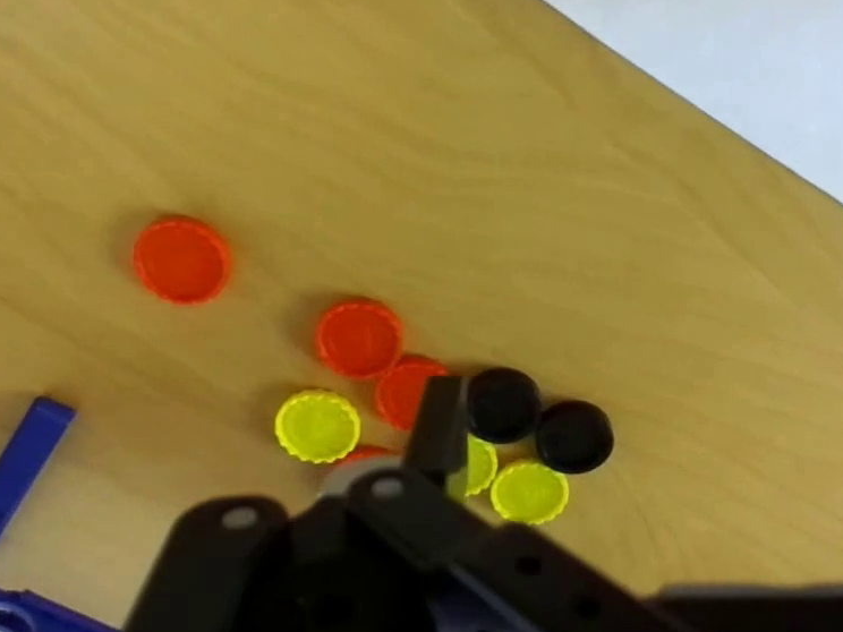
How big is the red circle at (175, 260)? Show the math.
Real size: about 3.3 cm
Endpoints: (134, 260), (230, 260)
Size in the image = 230 - 134 = 96 px
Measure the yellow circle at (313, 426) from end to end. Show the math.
Real size: about 3.2 cm
Endpoints: (275, 426), (359, 426)
Size in the image = 359 - 275 = 84 px
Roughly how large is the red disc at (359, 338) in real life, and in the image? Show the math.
Real size: about 3.1 cm
Endpoints: (317, 333), (401, 343)
Size in the image = sqrt((401 - 317)^2 + (343 - 333)^2) = 85 px
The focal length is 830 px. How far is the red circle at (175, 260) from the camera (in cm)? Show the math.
Depth = focal length * real size / size in the image = 830 * 3.3 / 96 = 28.5 cm
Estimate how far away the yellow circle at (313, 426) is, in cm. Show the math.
Depth = focal length * real size / size in the image = 830 * 3.2 / 84 = 31.6 cm
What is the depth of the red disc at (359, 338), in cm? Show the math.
Depth = focal length * real size / size in the image = 830 * 3.1 / 85 = 30.3 cm
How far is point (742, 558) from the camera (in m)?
0.366
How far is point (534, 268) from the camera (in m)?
0.298
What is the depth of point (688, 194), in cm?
28.7
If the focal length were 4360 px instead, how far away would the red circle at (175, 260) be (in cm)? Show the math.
Depth = focal length * real size / size in the image = 4360 * 3.3 / 96 = 149.9 cm
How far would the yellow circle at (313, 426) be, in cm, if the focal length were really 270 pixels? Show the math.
Depth = focal length * real size / size in the image = 270 * 3.2 / 84 = 10.3 cm
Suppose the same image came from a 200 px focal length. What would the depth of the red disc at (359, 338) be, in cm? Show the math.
Depth = focal length * real size / size in the image = 200 * 3.1 / 85 = 7.3 cm
